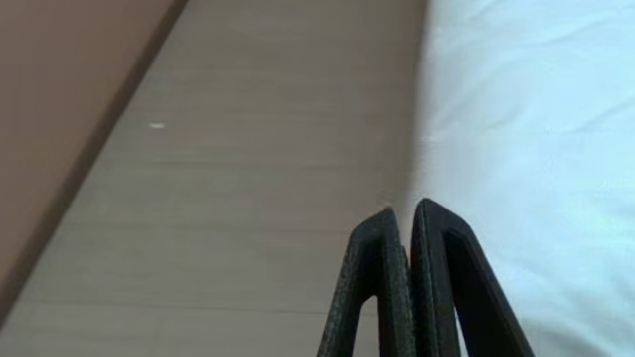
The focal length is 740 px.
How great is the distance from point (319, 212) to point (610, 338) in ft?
3.037

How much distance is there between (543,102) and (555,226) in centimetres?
14.0

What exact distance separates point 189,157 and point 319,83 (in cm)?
36.4

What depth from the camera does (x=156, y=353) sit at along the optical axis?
3.784 feet

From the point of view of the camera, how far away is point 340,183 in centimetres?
144.7

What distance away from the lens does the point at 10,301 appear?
4.114 feet

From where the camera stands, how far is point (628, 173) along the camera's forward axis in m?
0.516

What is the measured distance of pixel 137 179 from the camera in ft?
4.935

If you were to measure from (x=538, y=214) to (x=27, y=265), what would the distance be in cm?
105.4

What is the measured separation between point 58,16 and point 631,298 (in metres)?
1.236

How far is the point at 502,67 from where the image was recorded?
65.0 centimetres

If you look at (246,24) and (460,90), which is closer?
(460,90)

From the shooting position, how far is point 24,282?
51.18 inches

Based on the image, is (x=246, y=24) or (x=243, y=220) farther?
(x=246, y=24)

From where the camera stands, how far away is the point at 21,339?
1.199m

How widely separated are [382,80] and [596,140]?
1.182 meters

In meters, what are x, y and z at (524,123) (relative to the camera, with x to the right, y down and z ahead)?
(0.160, -0.041, 0.581)

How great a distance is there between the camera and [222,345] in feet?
3.789

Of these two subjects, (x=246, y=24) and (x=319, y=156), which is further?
(x=246, y=24)

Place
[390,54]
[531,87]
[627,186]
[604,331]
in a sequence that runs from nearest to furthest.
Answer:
[604,331]
[627,186]
[531,87]
[390,54]

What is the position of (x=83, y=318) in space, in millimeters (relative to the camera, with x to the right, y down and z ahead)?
(-383, 232, 1219)

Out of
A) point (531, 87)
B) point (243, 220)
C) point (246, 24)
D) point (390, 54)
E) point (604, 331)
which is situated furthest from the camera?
point (246, 24)

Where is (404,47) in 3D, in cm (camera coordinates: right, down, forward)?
(20.8, -30.8, 183.0)
